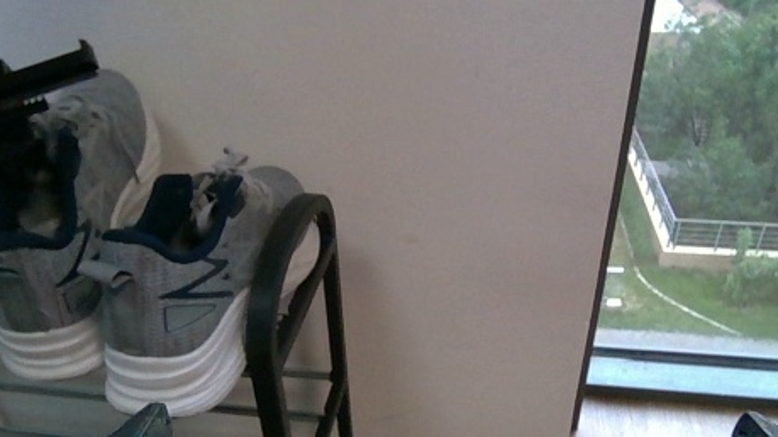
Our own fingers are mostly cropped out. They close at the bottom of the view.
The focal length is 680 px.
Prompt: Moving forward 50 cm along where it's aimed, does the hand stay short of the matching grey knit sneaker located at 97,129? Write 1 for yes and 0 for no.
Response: 0

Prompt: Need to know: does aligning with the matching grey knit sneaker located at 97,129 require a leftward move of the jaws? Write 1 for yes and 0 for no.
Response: 1

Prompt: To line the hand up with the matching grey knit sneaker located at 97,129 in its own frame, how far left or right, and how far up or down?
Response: 19.7 cm left, 6.1 cm down

